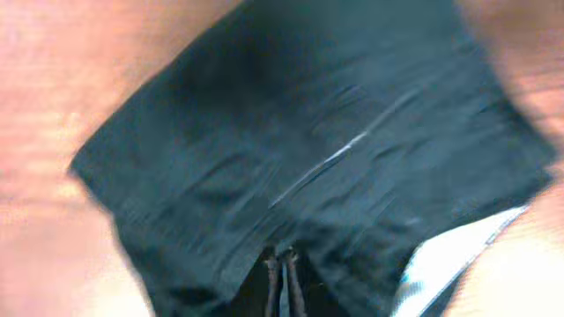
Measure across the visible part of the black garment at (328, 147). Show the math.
Physical size ~ 33.6 cm
Edges: (147, 287), (471, 38)
Apparent size = sqrt((471 - 147)**2 + (287 - 38)**2) = 409 px
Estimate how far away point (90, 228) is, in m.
0.200
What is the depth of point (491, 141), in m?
0.261
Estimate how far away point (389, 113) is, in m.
0.227
